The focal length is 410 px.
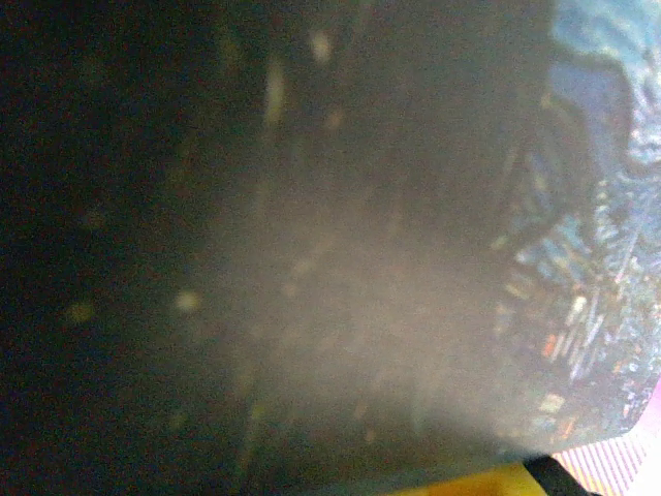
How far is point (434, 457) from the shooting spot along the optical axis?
0.05 metres

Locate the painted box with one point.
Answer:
[604, 207]

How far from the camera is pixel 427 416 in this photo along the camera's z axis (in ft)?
0.14

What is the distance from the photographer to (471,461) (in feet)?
0.16
